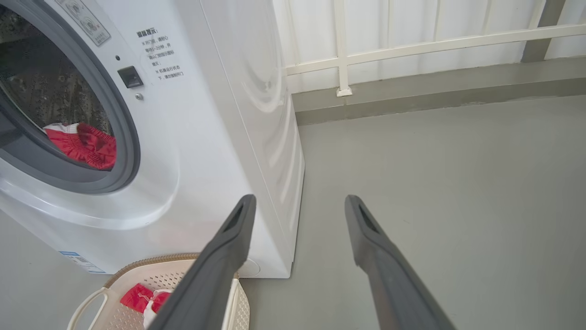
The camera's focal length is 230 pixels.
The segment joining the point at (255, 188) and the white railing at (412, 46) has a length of 99.0 centimeters.
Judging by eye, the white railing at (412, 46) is 94.6 centimeters from the camera.
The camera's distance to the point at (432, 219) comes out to 54.3 centimeters.
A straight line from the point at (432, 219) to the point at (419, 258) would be 11.8 centimeters long.
